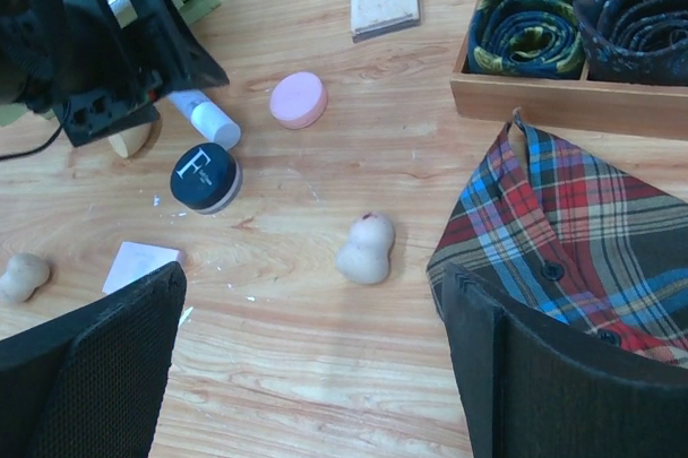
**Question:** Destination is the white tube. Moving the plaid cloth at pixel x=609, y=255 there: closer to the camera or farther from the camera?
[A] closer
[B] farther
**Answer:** [B] farther

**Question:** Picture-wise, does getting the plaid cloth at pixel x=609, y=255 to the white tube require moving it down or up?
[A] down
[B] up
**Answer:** [B] up

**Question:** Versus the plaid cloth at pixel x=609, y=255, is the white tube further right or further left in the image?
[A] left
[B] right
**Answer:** [A] left

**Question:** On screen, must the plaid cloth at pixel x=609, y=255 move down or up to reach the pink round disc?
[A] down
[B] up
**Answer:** [B] up

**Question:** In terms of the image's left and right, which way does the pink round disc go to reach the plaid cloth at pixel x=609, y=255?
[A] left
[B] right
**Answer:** [B] right

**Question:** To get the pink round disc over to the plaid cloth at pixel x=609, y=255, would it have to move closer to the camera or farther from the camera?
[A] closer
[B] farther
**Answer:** [A] closer

